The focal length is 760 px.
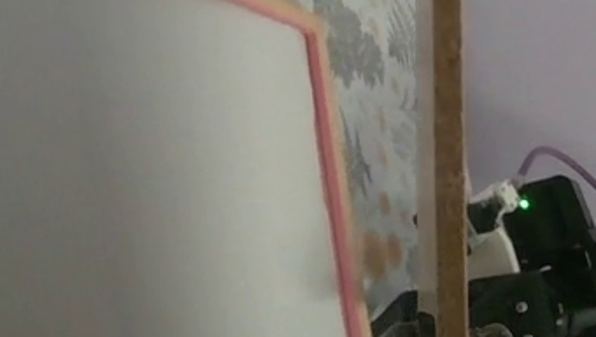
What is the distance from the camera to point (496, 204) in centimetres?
56.5

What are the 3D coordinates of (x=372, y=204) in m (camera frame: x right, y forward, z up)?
(0.062, 0.625, -0.029)

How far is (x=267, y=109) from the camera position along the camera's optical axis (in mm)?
515

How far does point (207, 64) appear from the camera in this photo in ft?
1.53

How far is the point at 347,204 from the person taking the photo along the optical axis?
577 millimetres

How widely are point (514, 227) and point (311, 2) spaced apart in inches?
9.48

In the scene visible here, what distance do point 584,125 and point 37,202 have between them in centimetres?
67.8

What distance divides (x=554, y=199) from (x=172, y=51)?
0.32m

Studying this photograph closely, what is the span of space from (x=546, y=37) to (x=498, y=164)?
164 millimetres

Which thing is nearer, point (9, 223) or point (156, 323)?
point (9, 223)

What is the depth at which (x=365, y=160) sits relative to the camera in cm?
63.4

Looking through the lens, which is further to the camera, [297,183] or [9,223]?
[297,183]

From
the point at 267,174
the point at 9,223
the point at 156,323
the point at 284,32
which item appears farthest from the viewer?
the point at 284,32

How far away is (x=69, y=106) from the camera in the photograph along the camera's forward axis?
36.7cm

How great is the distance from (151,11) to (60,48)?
76mm

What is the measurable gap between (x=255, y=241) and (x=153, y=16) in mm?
143

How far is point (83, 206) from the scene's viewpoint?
36.3cm

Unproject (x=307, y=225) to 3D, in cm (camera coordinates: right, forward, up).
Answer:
(0.9, 52.9, -3.8)

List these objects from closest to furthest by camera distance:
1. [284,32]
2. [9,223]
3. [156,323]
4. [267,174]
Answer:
[9,223] < [156,323] < [267,174] < [284,32]

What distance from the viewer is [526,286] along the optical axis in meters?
0.49

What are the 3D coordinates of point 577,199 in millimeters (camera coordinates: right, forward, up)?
(220, 578, -25)

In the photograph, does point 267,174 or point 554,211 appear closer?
point 267,174

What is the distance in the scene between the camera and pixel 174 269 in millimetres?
406
